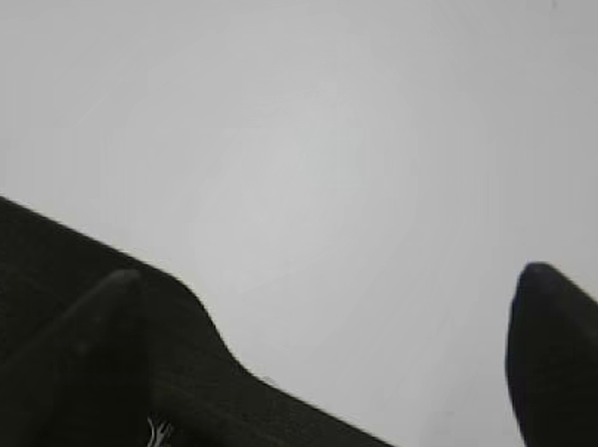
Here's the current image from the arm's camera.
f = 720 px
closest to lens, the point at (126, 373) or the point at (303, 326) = The point at (126, 373)
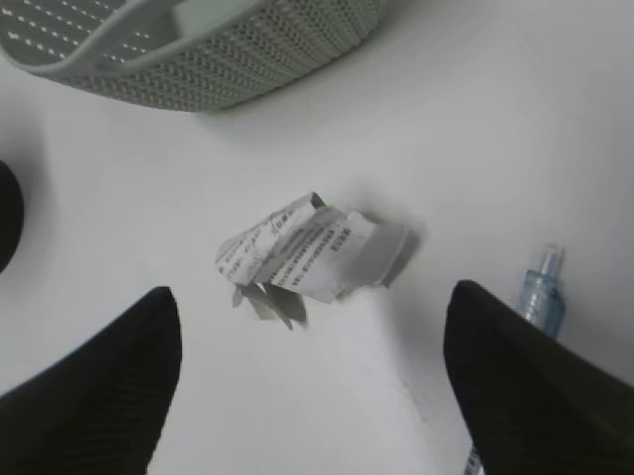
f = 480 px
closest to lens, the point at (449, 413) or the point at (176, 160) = The point at (449, 413)
